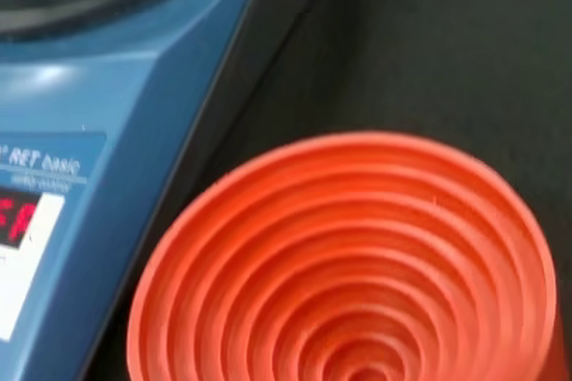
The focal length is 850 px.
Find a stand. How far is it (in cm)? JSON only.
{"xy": [359, 290], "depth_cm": 21.9}
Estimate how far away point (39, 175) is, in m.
0.25
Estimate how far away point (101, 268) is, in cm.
23.9
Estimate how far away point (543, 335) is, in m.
0.17
